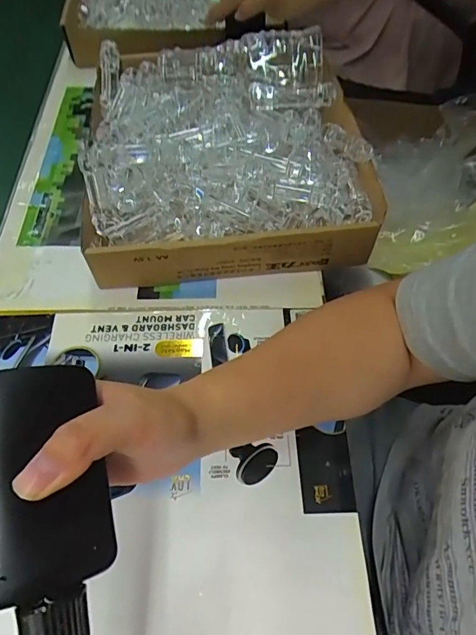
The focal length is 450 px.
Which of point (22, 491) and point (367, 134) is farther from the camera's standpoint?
point (367, 134)

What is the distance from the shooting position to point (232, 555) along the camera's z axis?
0.321 m

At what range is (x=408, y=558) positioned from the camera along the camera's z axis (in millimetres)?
396

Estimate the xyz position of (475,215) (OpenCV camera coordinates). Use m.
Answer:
(0.323, -0.138, 0.615)

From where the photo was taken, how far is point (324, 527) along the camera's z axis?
0.329 meters

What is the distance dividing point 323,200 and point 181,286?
160 mm

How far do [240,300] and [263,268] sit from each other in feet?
0.128

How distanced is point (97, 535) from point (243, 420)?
0.373 feet

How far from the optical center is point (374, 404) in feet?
1.163

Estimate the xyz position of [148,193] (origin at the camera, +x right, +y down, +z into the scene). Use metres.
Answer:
(-0.089, -0.124, 0.451)

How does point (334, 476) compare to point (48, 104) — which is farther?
point (48, 104)

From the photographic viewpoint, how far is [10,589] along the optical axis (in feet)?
0.556

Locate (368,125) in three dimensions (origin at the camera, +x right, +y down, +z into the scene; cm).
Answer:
(22.0, -32.4, 76.2)

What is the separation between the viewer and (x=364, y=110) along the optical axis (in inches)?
28.71

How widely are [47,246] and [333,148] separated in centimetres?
32.9

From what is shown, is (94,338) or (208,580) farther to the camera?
(94,338)

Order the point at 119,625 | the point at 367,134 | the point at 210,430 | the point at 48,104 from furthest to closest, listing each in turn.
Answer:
the point at 367,134
the point at 48,104
the point at 119,625
the point at 210,430

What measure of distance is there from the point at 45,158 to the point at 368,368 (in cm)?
46.0

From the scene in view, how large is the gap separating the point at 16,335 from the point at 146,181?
0.623 feet

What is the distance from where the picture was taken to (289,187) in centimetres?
43.4

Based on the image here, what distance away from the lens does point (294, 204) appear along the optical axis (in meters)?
0.447

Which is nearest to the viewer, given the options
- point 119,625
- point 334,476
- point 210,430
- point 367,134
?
point 210,430

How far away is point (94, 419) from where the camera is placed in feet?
0.644
